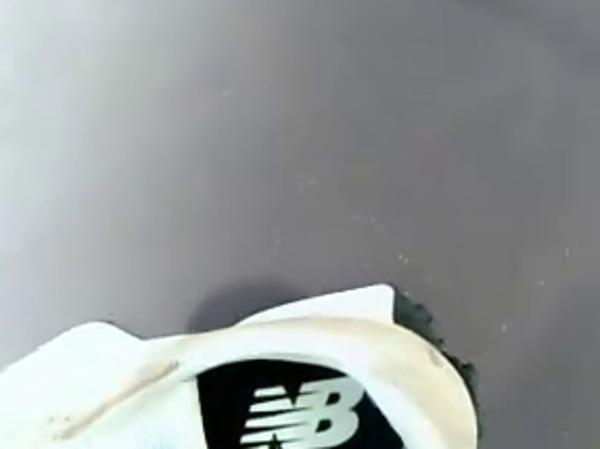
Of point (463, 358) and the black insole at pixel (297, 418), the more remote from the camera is point (463, 358).
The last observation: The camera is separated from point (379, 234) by 0.216 metres.
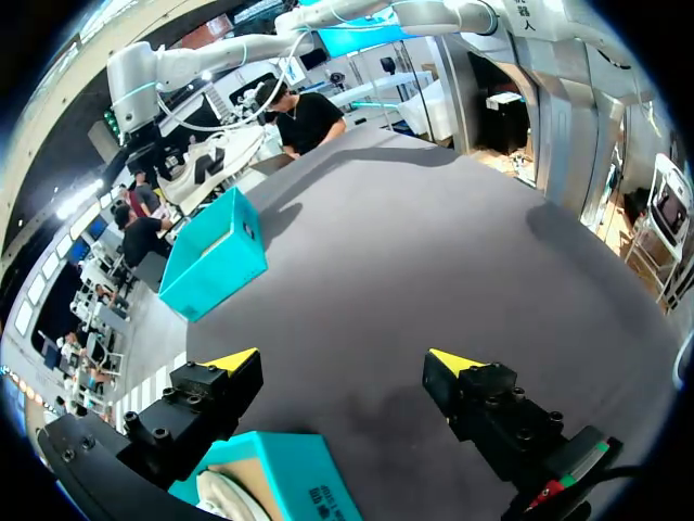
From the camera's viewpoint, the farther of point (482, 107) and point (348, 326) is point (482, 107).
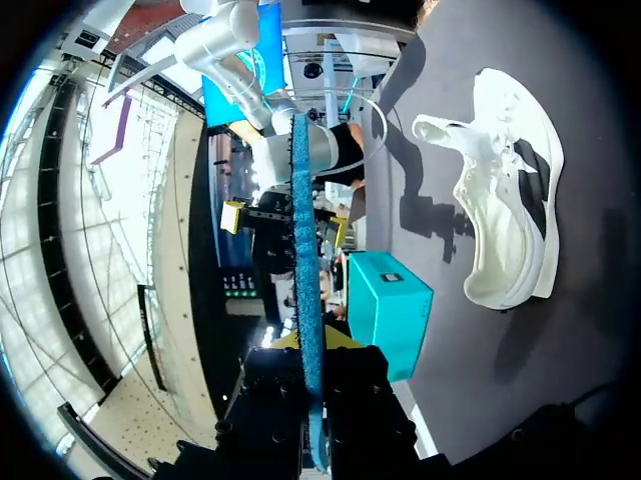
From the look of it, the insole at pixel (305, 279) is 0.070 metres from the camera.
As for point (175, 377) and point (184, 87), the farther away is point (175, 377).
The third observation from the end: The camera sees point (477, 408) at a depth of 0.197 metres.
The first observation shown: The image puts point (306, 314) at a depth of 0.208 metres.
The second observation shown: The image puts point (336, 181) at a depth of 0.711 metres.
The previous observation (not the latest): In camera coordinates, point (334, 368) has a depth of 0.341 metres.
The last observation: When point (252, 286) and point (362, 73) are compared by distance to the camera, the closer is point (362, 73).
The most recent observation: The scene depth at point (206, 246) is 5.583 metres.
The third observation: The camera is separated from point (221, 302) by 5.690 metres.
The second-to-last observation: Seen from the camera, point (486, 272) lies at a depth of 0.334 metres.
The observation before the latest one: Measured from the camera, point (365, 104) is 4.197 metres away.
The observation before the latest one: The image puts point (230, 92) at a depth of 4.229 metres.
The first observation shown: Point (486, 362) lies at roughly 0.202 metres from the camera.
